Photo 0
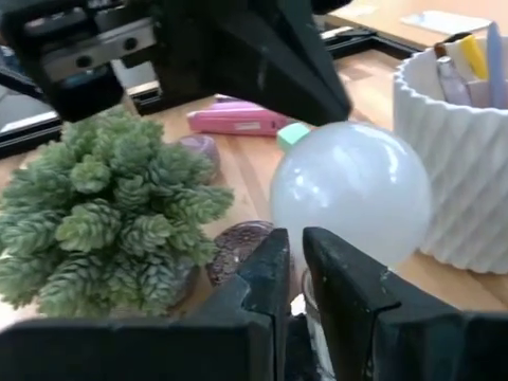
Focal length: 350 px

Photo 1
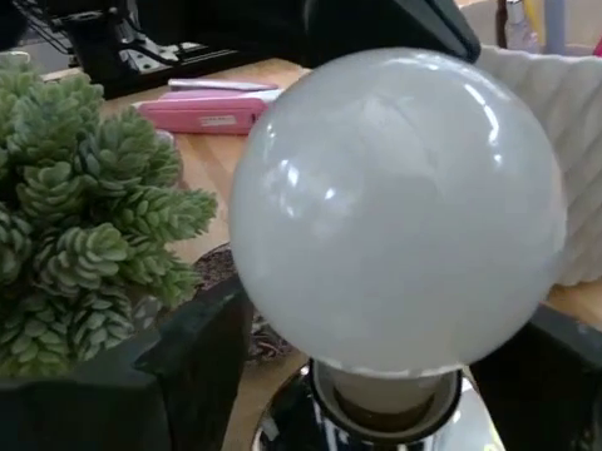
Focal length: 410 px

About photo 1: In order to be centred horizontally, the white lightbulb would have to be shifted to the left.
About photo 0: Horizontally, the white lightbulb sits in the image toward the right.
